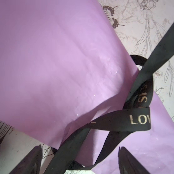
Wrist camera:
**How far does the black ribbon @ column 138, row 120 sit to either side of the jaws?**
6.6cm right

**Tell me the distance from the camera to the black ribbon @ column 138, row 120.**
roughly 11.5cm

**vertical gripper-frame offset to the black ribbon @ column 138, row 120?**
1.0cm up

